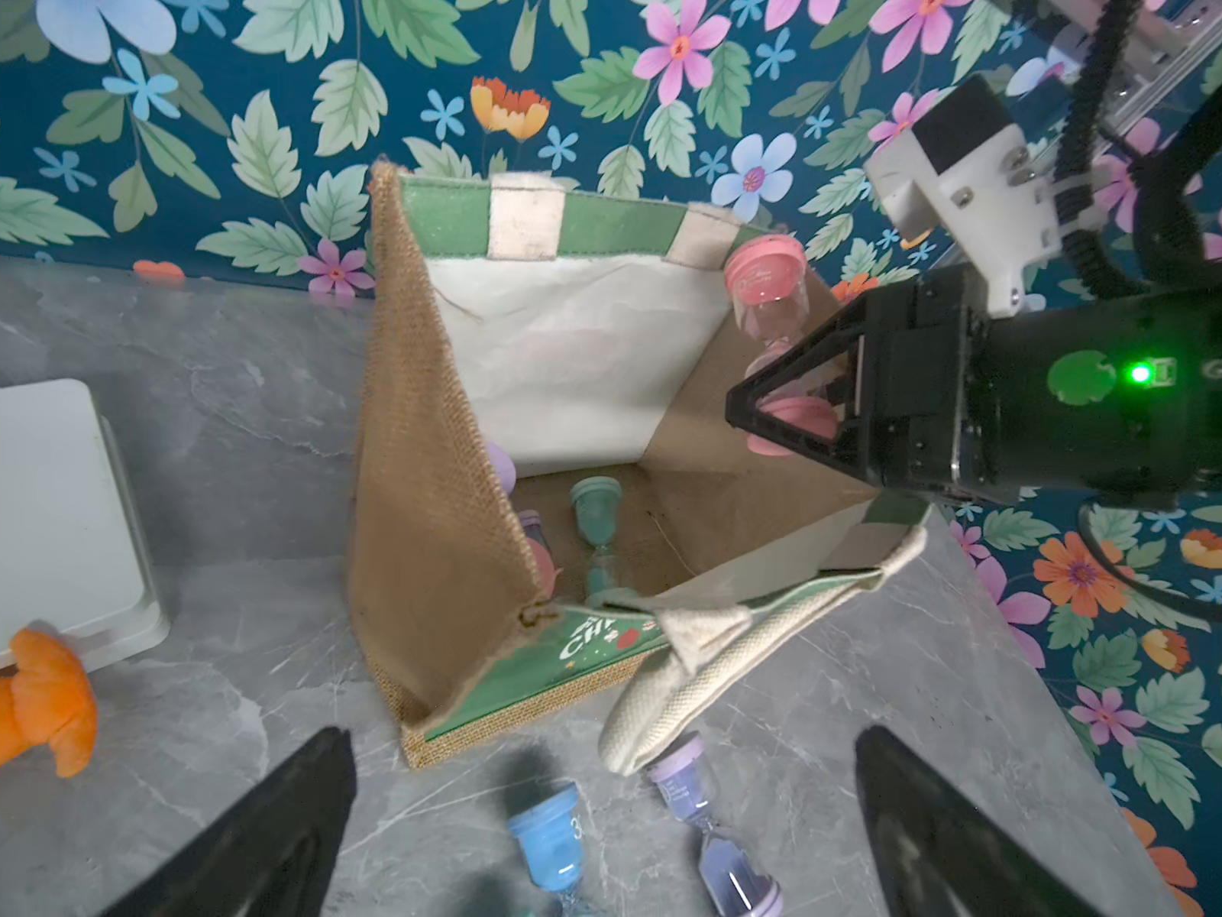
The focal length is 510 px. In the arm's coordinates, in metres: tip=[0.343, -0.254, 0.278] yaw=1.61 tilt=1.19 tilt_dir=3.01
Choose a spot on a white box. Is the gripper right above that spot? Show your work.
White box: at (31, 516)
Where the gripper would land: (428, 853)
Gap right in the image ~ -0.220 m
Gap up in the image ~ 0.117 m
Image right, in the arm's axes = (cos(yaw), sin(yaw)) = (cos(1.61), sin(1.61)) = (-0.039, 0.999)
Image up, in the arm's axes = (-sin(yaw), cos(yaw)) = (-0.999, -0.039)
Move = gap right * image right + gap up * image up = -0.220 * (-0.039, 0.999) + 0.117 * (-0.999, -0.039) = (-0.108, -0.224) m
Target = tip + move = (0.343, -0.254) + (-0.108, -0.224) = (0.235, -0.478) m
Distance to move = sqrt((-0.108)**2 + (-0.224)**2) = 0.249 m
Lined up (within 0.02 m)? 0.249 >= 0.02, so no
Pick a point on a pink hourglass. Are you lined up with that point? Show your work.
Pink hourglass: at (767, 306)
Where the gripper would land: (428, 853)
Gap right in the image ~ 0.100 m
Gap up in the image ~ 0.212 m
Image right, in the arm's axes = (cos(yaw), sin(yaw)) = (cos(1.61), sin(1.61)) = (-0.039, 0.999)
Image up, in the arm's axes = (-sin(yaw), cos(yaw)) = (-0.999, -0.039)
Move = gap right * image right + gap up * image up = 0.100 * (-0.039, 0.999) + 0.212 * (-0.999, -0.039) = (-0.216, 0.092) m
Target = tip + move = (0.343, -0.254) + (-0.216, 0.092) = (0.127, -0.162) m
Distance to move = sqrt((-0.216)**2 + 0.092**2) = 0.235 m
Lined up (within 0.02 m)? 0.235 >= 0.02, so no
